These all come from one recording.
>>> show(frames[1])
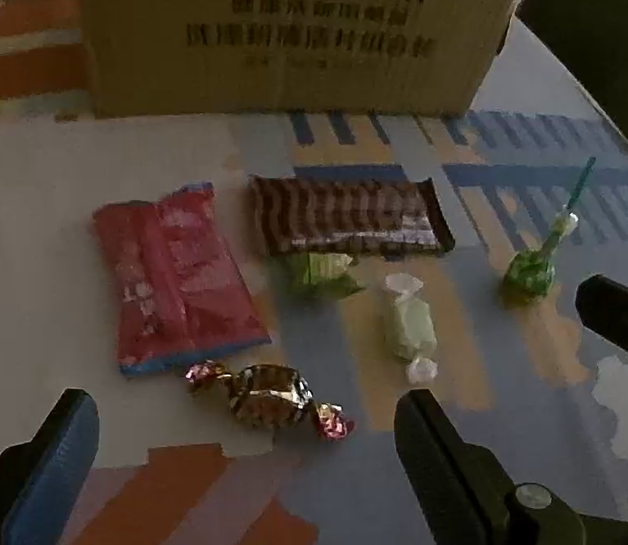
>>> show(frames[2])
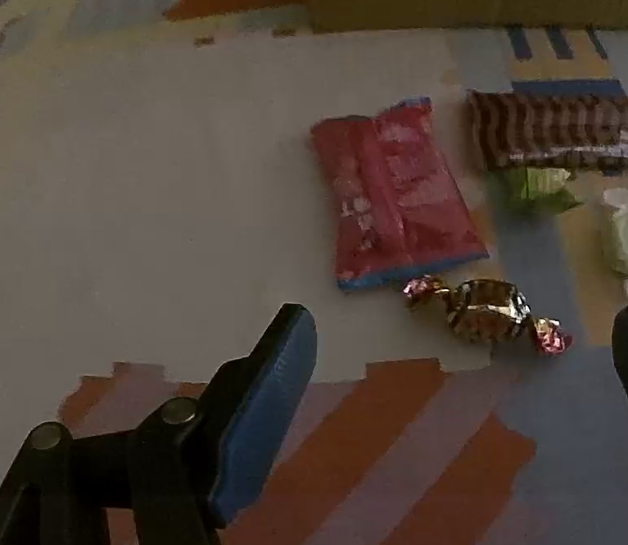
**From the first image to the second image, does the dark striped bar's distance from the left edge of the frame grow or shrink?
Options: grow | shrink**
grow

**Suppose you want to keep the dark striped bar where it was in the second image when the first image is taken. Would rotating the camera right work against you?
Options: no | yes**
yes

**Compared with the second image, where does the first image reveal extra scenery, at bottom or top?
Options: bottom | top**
top

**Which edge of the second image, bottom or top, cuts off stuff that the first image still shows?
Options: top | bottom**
top

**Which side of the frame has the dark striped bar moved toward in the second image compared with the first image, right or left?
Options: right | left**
right

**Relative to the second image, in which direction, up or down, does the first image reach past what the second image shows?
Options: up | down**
up

